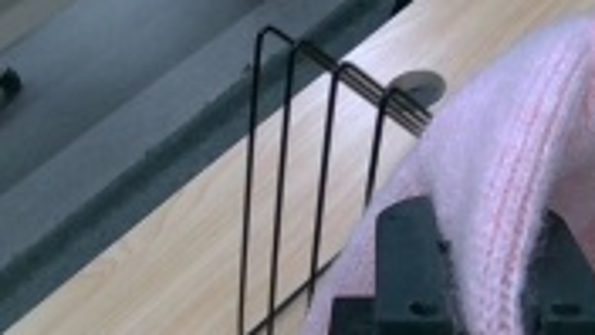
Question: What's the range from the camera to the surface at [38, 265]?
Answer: In camera coordinates, the surface at [38, 265] has a depth of 4.8 feet.

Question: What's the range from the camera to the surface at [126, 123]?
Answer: In camera coordinates, the surface at [126, 123] has a depth of 5.6 feet.

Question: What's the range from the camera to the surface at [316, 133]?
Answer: In camera coordinates, the surface at [316, 133] has a depth of 1.9 feet.

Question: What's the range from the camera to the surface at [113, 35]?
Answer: In camera coordinates, the surface at [113, 35] has a depth of 6.5 feet.

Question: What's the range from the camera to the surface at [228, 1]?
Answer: In camera coordinates, the surface at [228, 1] has a depth of 6.4 feet.

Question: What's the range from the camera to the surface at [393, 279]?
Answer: In camera coordinates, the surface at [393, 279] has a depth of 0.3 feet.

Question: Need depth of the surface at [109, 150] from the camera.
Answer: The depth of the surface at [109, 150] is 5.4 feet.

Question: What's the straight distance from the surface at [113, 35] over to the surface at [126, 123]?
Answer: In the real scene, the surface at [113, 35] and the surface at [126, 123] are separated by 1.3 feet, point to point.

